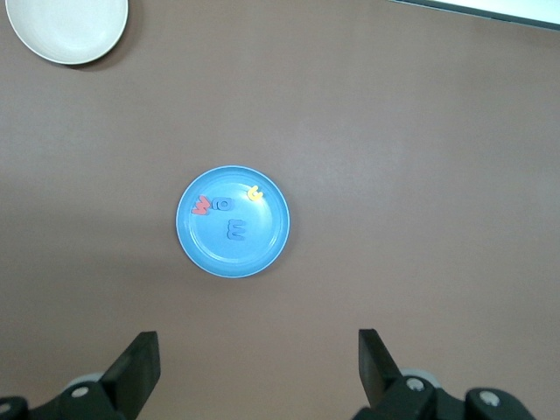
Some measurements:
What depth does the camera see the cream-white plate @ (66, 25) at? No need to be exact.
about 582 millimeters
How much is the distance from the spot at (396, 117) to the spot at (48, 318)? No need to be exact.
about 735 millimeters
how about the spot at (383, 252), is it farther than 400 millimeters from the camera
yes
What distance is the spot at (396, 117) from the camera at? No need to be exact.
about 616 millimeters
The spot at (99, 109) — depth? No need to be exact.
about 596 millimeters
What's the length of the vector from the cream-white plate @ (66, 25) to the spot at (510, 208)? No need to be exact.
about 866 millimeters
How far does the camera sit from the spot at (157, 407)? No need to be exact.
about 630 millimeters
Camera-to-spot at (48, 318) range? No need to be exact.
about 613 millimeters
